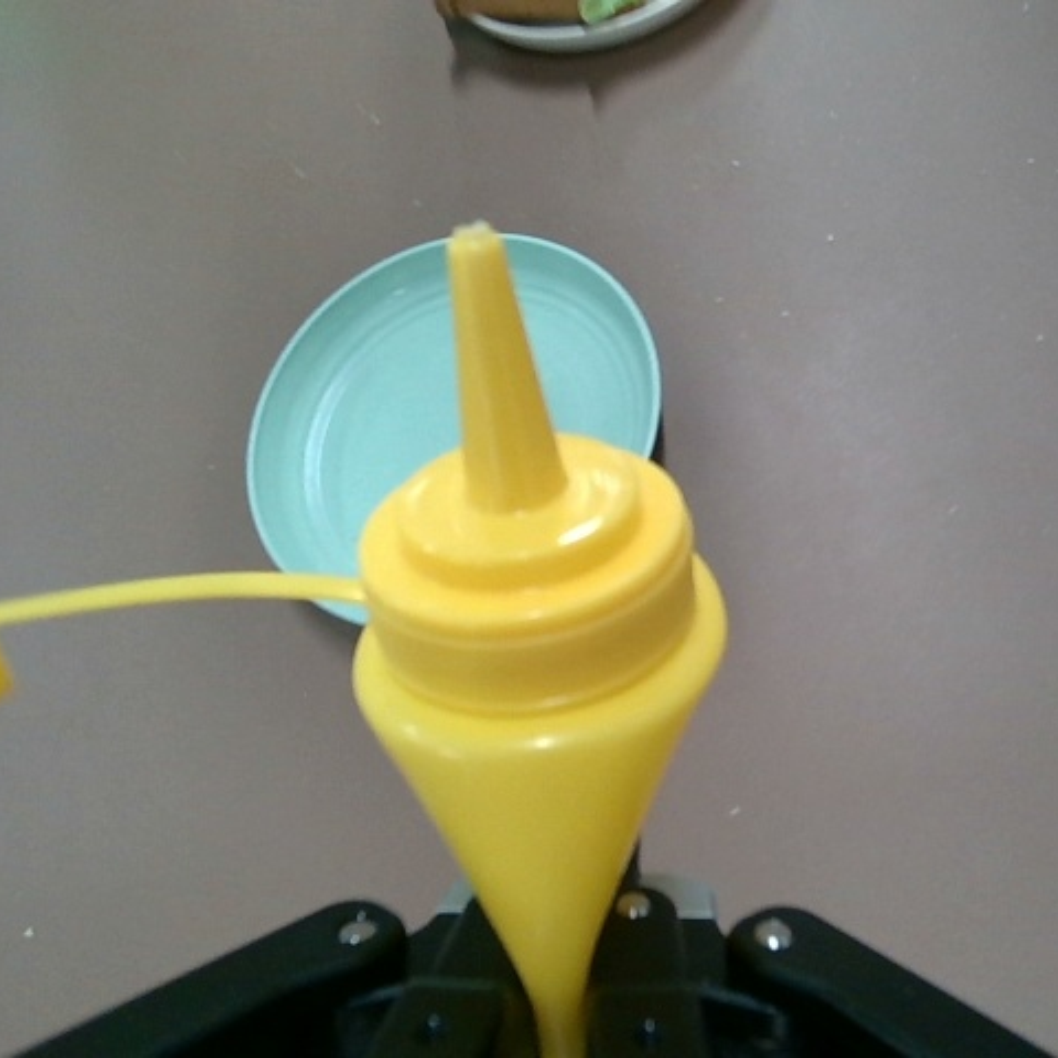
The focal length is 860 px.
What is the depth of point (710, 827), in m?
0.33
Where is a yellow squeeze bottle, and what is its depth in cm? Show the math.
Location: (538, 655)
Endpoints: (363, 596), (700, 695)
Size in the image = √((700 − 363)² + (695 − 596)²) = 351 px
Actual size ≈ 4.0 cm
Distance from the camera = focal length × actual size / size in the image = 860 × 4.0 / 351 = 9.8 cm
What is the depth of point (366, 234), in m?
0.46
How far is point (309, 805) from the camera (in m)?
0.36
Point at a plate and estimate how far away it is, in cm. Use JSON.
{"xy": [355, 408], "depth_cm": 41.9}
